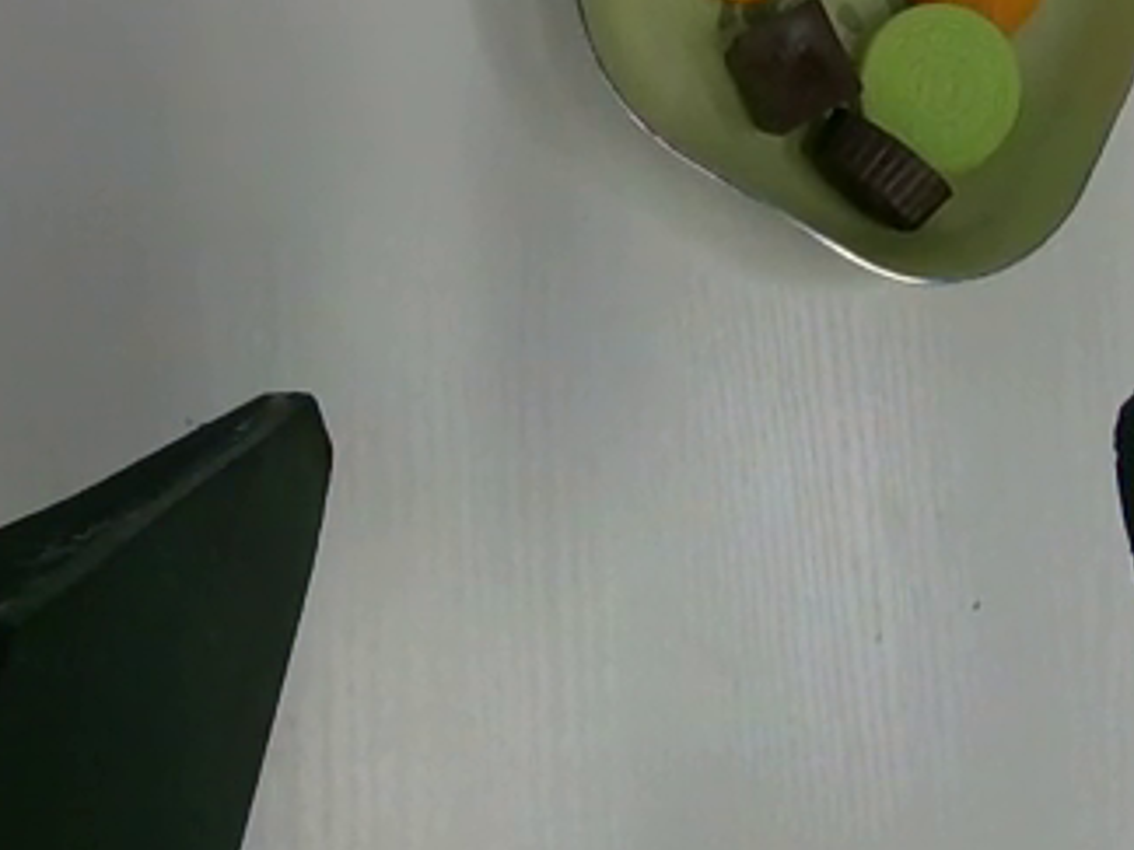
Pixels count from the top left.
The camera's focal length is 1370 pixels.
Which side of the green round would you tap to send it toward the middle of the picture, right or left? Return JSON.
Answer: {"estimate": "right"}
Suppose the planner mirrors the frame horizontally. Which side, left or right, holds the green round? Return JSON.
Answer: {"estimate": "left"}
